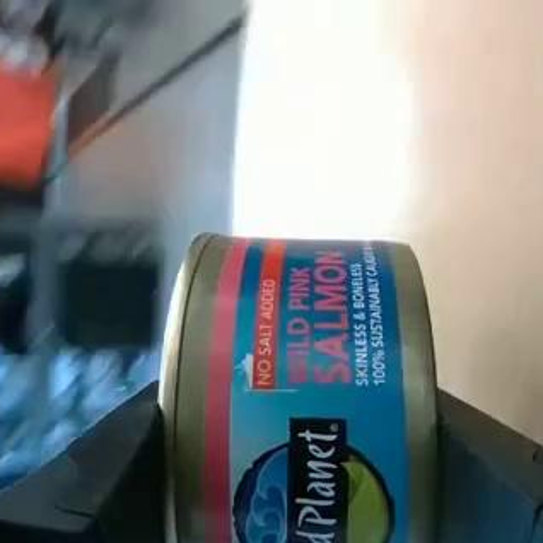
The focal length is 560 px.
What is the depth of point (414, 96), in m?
0.18
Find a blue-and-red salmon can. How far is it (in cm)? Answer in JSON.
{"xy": [297, 385], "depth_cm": 8.6}
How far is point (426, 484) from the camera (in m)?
0.08
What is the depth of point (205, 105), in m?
2.29
